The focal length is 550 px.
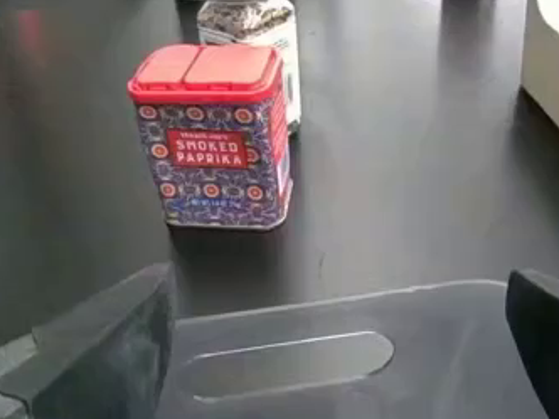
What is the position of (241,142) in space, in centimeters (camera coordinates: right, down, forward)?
(-1.8, -3.2, 26.0)

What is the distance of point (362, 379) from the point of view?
0.161 metres

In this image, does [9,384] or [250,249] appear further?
[250,249]

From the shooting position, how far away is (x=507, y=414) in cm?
16.9

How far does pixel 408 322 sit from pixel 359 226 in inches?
5.69

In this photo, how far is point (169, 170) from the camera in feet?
0.915

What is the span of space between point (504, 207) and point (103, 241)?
0.218 meters

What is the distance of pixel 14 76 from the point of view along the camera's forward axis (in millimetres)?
472

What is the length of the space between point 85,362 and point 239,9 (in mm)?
256

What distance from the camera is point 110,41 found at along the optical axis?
519 mm

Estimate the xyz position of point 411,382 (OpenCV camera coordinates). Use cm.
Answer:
(3.9, 5.2, 16.4)

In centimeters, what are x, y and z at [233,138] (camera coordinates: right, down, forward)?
(-2.2, -3.3, 25.9)

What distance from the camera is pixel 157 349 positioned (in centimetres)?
10.1

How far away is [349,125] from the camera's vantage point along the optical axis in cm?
37.2

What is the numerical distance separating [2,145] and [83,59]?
13.9 cm

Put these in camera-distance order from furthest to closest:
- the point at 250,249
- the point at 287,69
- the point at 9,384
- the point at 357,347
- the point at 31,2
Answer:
the point at 31,2, the point at 287,69, the point at 250,249, the point at 357,347, the point at 9,384

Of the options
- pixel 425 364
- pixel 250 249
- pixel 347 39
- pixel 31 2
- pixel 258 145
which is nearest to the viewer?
pixel 425 364

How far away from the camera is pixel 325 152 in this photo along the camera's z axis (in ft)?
1.145

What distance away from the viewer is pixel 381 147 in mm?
350

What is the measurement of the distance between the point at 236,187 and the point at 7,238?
0.445 feet

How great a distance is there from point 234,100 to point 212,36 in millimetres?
81

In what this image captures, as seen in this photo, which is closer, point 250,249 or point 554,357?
point 554,357

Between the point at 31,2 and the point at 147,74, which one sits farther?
the point at 31,2
